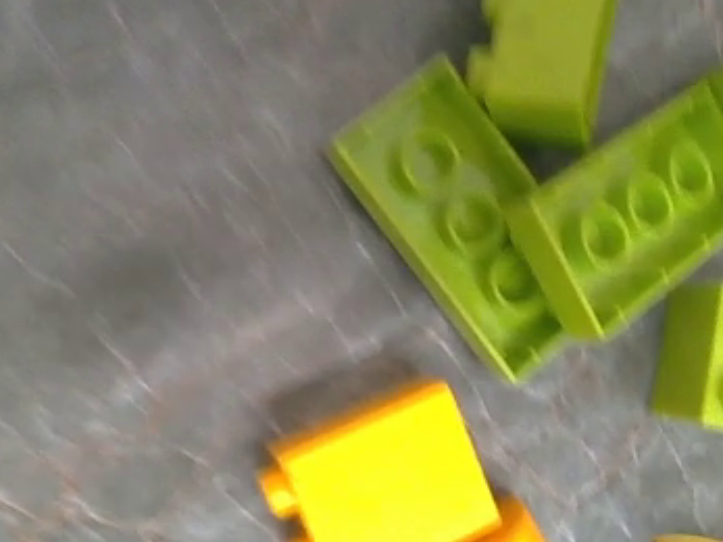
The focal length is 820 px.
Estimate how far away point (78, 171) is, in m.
0.169
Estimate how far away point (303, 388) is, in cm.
17.7
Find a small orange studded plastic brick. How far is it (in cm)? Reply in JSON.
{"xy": [386, 486], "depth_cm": 16.3}
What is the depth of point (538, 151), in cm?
18.9
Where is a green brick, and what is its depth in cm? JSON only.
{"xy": [428, 163], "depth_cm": 17.5}
